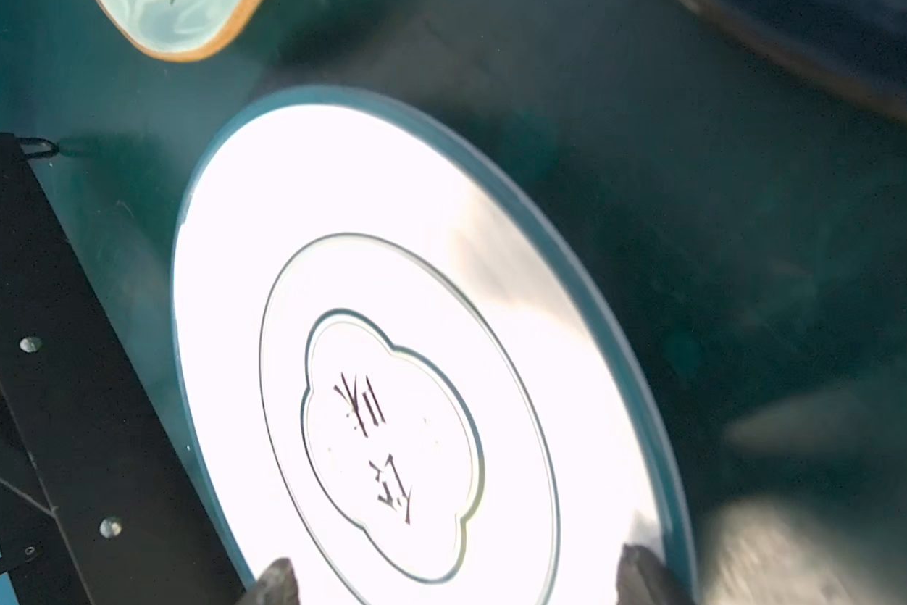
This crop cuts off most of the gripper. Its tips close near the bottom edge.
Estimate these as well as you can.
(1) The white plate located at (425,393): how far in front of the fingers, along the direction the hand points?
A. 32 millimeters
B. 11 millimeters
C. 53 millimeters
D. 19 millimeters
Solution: C
